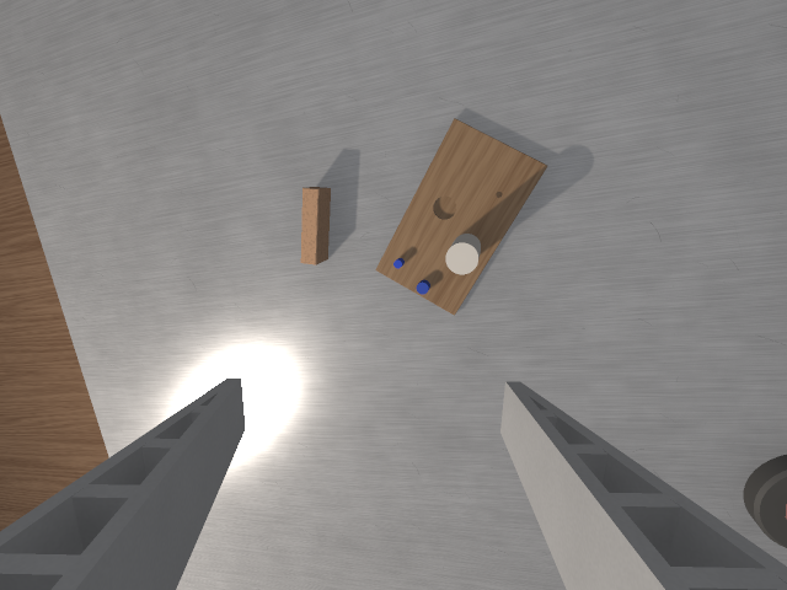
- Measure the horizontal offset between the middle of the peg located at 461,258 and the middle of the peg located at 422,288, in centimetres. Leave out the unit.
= 5.5
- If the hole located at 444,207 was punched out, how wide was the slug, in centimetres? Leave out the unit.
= 2.1
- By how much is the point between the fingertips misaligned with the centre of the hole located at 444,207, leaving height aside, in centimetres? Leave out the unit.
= 4.4
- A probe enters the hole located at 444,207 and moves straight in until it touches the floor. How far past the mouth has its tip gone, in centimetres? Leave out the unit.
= 0.5
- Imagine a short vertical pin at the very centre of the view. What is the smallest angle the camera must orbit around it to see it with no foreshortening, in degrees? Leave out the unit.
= 71
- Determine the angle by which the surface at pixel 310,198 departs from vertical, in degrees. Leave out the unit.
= 90
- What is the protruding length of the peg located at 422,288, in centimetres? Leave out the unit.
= 1.1
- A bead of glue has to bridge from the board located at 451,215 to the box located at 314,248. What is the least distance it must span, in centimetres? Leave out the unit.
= 5.4
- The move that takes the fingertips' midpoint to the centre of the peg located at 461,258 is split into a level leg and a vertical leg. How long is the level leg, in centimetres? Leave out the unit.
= 1.3
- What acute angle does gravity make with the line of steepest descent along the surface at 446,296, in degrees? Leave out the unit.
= 90
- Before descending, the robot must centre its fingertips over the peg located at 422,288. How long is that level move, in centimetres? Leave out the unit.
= 4.2
